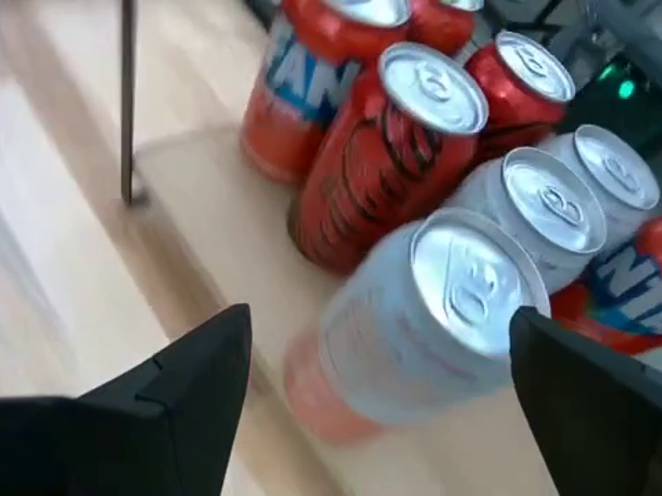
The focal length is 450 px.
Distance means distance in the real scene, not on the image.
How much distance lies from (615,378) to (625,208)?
17.1cm

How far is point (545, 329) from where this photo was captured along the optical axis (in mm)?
89

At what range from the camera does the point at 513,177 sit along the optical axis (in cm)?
18.3

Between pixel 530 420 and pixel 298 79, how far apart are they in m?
0.185

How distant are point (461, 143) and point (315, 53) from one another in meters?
0.082

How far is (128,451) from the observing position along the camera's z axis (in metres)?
0.053

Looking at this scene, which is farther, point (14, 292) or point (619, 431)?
point (14, 292)

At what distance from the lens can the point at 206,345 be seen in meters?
0.080

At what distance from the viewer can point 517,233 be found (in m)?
0.170

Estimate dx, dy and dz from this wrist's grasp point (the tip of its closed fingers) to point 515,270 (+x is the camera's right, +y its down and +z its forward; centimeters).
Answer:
(4.8, -1.1, 3.8)

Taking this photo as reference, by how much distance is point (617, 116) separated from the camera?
2112 millimetres

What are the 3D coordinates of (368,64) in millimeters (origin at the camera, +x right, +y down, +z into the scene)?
(18, -86, 209)

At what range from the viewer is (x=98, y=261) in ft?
0.877

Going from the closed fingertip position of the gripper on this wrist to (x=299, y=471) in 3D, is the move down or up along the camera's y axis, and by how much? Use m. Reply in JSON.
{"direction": "down", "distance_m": 0.107}

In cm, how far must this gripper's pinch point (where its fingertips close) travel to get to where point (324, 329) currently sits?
7.2

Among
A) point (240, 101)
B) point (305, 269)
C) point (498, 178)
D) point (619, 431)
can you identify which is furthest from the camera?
point (240, 101)

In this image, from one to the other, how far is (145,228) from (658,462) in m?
0.284

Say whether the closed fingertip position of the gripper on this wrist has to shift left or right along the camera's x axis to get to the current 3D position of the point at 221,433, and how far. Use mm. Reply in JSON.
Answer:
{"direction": "left", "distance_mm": 34}

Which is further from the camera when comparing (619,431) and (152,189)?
(152,189)

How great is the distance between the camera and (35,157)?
283mm

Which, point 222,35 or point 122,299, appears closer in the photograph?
point 122,299

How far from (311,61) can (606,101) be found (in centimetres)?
242.2

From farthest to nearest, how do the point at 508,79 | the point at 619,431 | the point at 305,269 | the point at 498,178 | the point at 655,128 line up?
the point at 655,128 > the point at 305,269 > the point at 508,79 > the point at 498,178 > the point at 619,431

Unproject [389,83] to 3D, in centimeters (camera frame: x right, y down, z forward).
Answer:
(2.3, -6.6, 17.8)

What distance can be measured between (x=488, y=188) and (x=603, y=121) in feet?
7.999

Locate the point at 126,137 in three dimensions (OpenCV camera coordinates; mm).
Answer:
(-112, -61, 246)

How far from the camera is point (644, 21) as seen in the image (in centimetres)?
205.9
